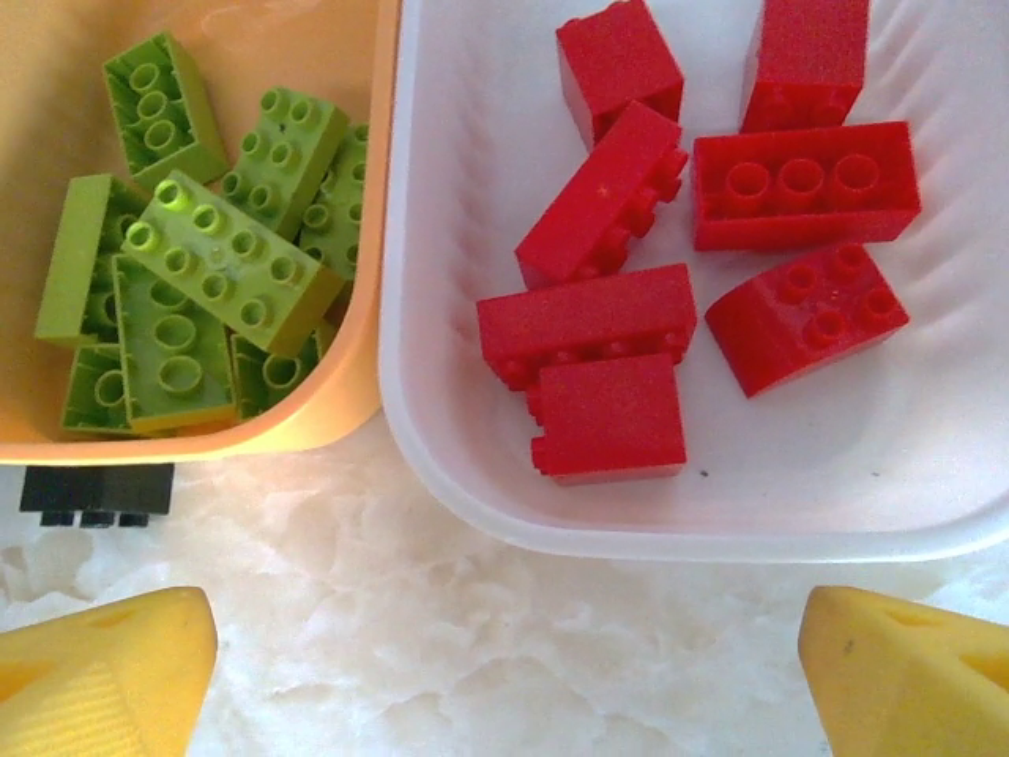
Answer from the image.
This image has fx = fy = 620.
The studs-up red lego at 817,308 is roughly 32 mm across.
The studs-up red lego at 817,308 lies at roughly 184 mm from the camera.
